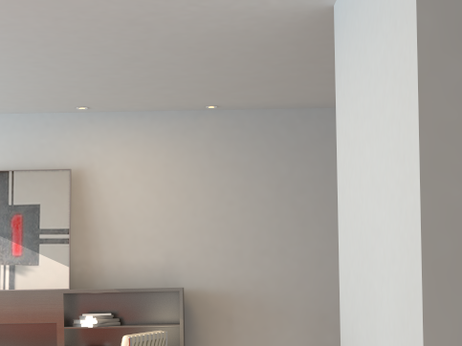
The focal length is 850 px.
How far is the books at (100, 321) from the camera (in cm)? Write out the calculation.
Edges: (73, 321), (121, 321)
Actual span ≈ 50.4 cm
Apparent span = 121 − 73 = 48 px
Distance = focal length × actual span ÷ apparent span = 850 × 50.4 ÷ 48 = 892.5 cm
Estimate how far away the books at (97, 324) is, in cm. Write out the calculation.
Edges: (72, 325), (121, 323)
Actual span ≈ 51.2 cm
Apparent span = √((121 − 72)² + (325 − 323)²) = 49 px
Distance = focal length × actual span ÷ apparent span = 850 × 51.2 ÷ 49 = 888.2 cm
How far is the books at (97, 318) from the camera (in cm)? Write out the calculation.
Edges: (81, 317), (110, 319)
Actual span ≈ 30.9 cm
Apparent span = √((110 − 81)² + (319 − 317)²) = 29 px
Distance = focal length × actual span ÷ apparent span = 850 × 30.9 ÷ 29 = 905.7 cm
